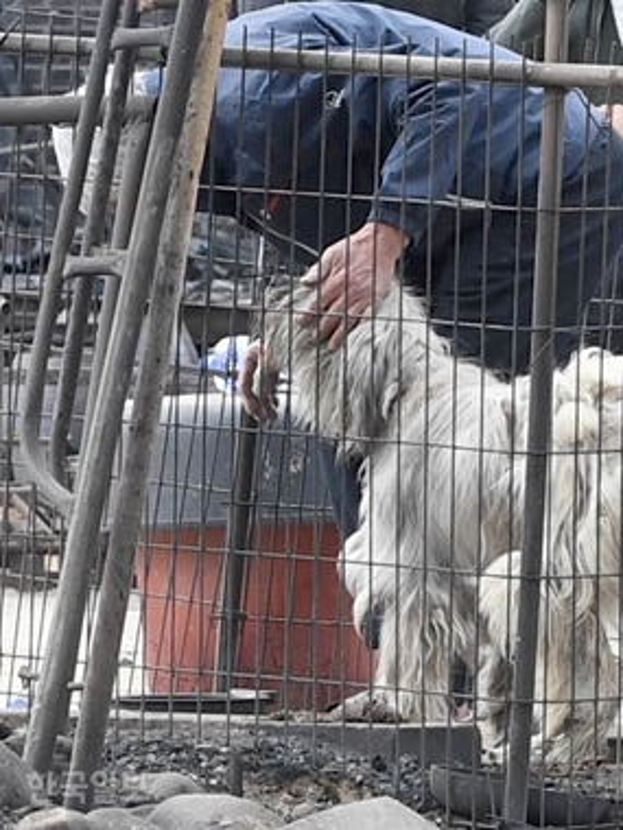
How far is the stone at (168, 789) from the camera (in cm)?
1026.6
